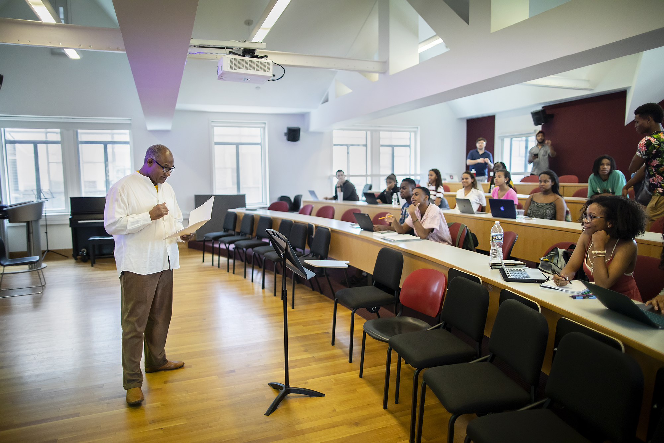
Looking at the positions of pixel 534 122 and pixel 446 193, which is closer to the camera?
pixel 446 193

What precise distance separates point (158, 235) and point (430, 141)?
10057 mm

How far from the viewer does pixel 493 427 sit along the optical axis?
1466mm

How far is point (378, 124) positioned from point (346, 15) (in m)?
4.09

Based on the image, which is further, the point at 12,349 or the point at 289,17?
the point at 289,17

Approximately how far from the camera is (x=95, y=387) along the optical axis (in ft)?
8.99

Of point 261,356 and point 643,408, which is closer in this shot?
point 643,408

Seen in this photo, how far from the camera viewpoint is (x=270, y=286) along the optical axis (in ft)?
17.4

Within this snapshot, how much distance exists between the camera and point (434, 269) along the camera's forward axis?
2.69 m

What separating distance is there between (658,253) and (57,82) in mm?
9879

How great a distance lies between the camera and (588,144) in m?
8.33

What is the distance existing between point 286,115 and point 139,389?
8268 mm

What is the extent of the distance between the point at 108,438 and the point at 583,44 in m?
4.80

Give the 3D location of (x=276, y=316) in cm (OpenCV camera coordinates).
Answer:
(-60, 102, 412)

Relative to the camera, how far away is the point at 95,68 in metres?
7.92

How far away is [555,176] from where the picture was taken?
14.9 feet

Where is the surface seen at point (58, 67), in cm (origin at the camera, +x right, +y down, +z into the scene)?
(-550, -309, 773)

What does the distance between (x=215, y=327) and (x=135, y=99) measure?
6.66 metres

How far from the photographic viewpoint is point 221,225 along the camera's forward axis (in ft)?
29.0

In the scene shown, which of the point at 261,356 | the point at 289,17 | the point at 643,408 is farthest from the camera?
the point at 289,17

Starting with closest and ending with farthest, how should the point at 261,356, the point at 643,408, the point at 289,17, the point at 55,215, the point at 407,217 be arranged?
the point at 643,408 < the point at 261,356 < the point at 407,217 < the point at 289,17 < the point at 55,215

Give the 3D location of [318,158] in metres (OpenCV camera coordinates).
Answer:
(-0.37, -1.68, 10.23)

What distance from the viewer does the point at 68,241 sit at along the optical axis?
27.2 ft
